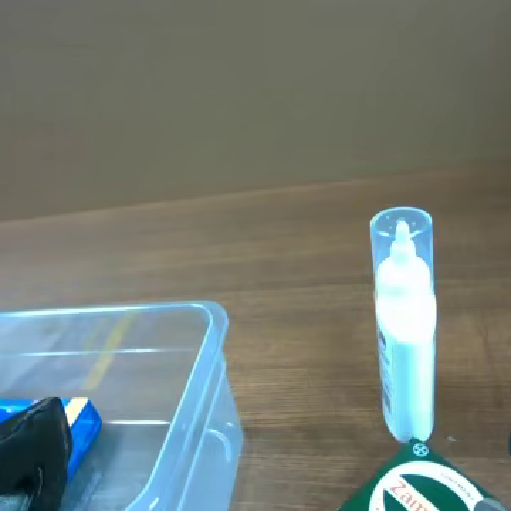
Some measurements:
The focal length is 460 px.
**Which is closer to your fingertips, the container at (131, 356) or the bottle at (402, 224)?
(1) the bottle
(2) the container**
(1)

